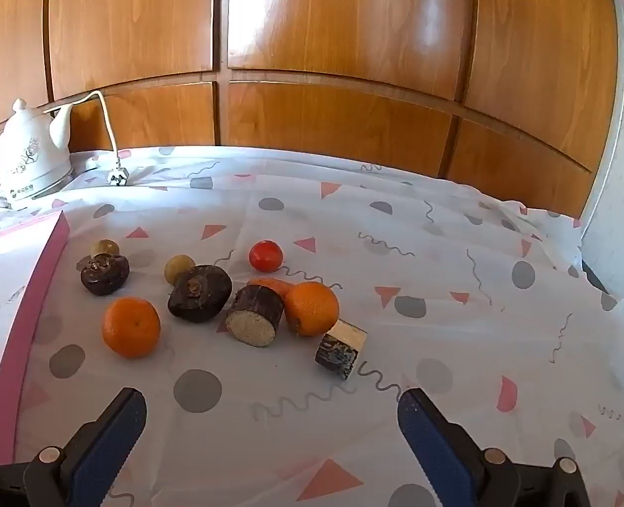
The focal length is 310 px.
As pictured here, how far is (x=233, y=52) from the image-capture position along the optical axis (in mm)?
399

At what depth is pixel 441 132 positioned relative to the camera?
1.494ft

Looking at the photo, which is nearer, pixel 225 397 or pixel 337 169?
pixel 225 397

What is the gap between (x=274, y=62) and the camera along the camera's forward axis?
40.9 cm

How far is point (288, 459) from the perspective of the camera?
5.40 inches

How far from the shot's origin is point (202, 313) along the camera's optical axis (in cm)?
20.2

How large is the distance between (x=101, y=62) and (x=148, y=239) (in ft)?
1.339

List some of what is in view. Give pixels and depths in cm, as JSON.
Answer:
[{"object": "red tomato", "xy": [265, 255], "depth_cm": 26.5}]

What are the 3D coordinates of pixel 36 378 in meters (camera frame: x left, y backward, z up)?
(0.191, -0.136, -0.080)

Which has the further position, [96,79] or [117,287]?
[96,79]

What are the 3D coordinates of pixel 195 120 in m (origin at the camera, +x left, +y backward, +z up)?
(0.187, -0.460, 0.232)

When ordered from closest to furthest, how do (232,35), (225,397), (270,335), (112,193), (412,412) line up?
(412,412) < (225,397) < (270,335) < (112,193) < (232,35)

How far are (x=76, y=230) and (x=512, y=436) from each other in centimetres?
47.7

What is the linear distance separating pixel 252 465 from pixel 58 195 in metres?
0.445

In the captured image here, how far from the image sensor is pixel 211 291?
0.205m

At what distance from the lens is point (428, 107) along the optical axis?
1.432 feet

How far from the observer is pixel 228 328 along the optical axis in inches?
8.29

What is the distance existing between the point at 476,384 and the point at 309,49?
0.470m
